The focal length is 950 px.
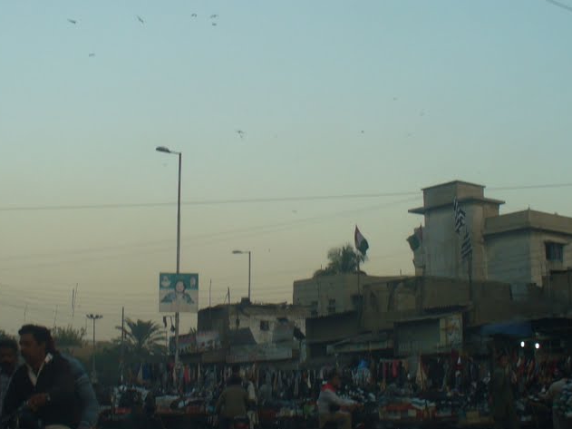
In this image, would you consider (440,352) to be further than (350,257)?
No

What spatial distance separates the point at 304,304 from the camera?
62.4 metres

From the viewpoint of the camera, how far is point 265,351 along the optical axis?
126 feet

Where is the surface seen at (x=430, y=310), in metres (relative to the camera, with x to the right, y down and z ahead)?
(5.64, 3.76, 37.54)

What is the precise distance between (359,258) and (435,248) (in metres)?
8.23

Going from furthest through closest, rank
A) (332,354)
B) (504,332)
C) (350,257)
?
(350,257) > (332,354) > (504,332)

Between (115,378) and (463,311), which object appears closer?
(463,311)

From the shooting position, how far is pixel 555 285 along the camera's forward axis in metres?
38.7

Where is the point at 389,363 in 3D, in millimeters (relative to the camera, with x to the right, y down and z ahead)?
(3219, 4635, 29863)

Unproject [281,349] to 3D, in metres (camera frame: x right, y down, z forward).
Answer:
(-0.18, 5.36, 37.89)

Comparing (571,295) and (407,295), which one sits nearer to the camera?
(571,295)

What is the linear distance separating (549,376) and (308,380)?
10805 mm

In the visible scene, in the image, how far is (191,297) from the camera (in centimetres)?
3322

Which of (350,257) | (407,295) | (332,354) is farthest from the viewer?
(350,257)

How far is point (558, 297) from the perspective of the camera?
38.4m

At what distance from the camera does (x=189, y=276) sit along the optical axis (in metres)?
33.3

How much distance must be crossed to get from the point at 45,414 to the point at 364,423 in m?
11.2

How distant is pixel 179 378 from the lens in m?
35.6

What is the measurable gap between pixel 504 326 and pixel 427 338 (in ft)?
23.5

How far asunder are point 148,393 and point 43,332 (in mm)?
21441

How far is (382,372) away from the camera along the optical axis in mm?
30505

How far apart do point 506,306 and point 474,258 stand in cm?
2326

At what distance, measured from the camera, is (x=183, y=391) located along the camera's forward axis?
3584cm
